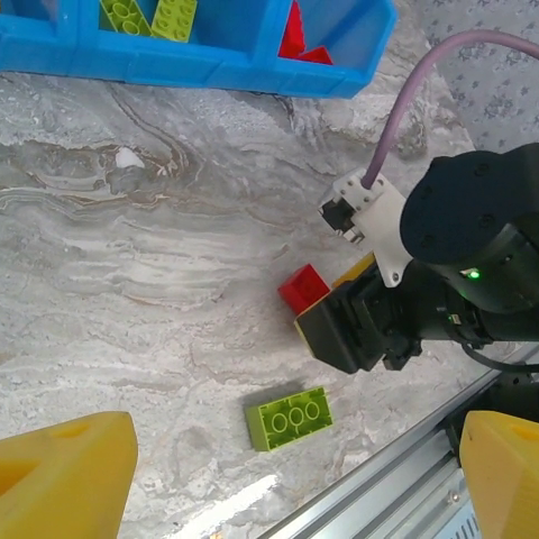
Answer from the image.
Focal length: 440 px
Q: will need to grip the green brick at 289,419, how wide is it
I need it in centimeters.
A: Close to 3.0 centimeters.
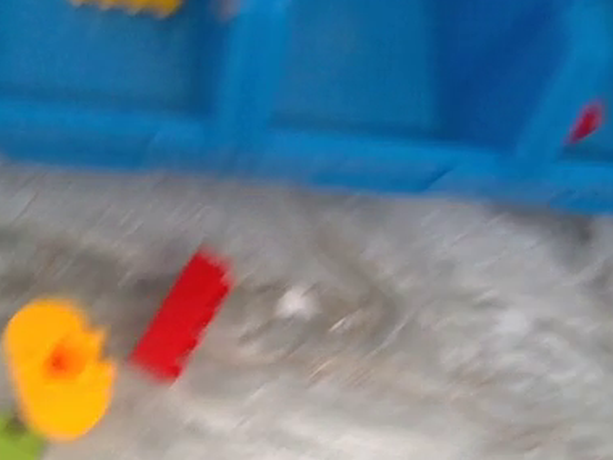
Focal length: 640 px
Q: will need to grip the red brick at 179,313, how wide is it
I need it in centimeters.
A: Close to 2.5 centimeters.
